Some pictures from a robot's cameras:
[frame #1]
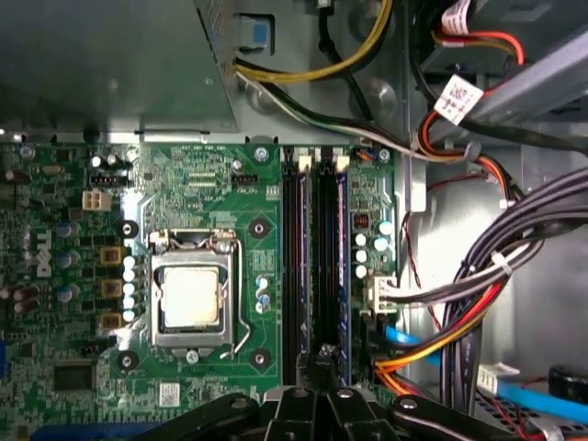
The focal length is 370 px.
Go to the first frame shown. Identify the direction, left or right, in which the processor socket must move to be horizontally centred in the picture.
right
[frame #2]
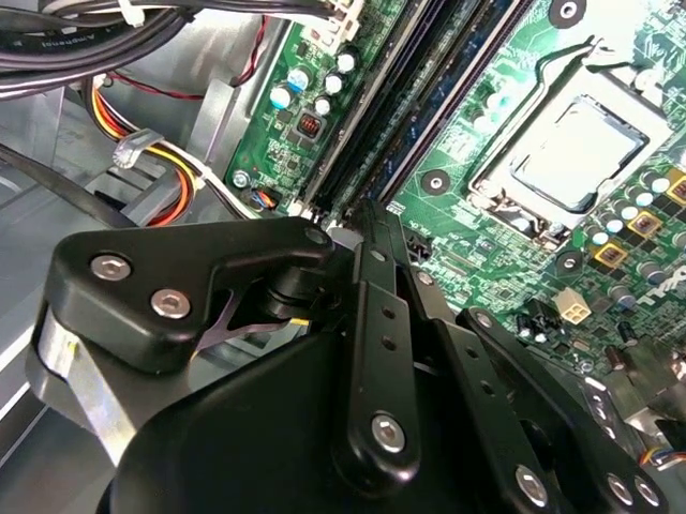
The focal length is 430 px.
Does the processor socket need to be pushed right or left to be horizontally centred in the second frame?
left
